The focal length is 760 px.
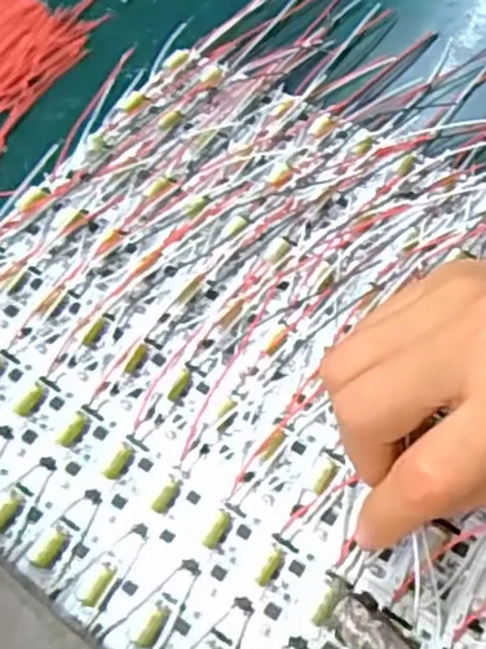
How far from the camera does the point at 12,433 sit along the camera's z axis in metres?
0.310

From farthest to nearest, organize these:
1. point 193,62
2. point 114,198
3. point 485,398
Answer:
point 193,62
point 114,198
point 485,398

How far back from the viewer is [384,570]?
26.9cm

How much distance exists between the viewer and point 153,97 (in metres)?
0.387

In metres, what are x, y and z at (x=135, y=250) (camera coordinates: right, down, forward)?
(-0.046, -0.034, 0.340)

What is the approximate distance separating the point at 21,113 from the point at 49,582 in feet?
0.750

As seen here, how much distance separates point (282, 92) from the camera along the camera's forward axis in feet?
1.223

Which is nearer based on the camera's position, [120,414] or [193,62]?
[120,414]

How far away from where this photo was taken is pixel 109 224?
13.78 inches

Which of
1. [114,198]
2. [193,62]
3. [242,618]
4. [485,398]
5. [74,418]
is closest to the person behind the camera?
[485,398]

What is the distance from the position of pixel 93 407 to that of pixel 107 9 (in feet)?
0.788

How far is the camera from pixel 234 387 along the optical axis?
0.305 meters

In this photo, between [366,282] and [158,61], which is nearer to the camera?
[366,282]

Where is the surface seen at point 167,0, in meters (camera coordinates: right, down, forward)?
(-0.044, -0.187, 0.427)

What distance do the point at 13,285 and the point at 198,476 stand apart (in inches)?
4.65

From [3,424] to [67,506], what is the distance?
0.143ft

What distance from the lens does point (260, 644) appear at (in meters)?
0.266

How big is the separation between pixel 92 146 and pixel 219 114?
0.204 feet

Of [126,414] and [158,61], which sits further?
[158,61]

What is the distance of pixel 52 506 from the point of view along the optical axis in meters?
0.296

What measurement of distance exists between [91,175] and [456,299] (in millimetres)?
203

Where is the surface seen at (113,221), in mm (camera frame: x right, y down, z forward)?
(-58, -48, 351)

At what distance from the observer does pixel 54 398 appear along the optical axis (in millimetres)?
314
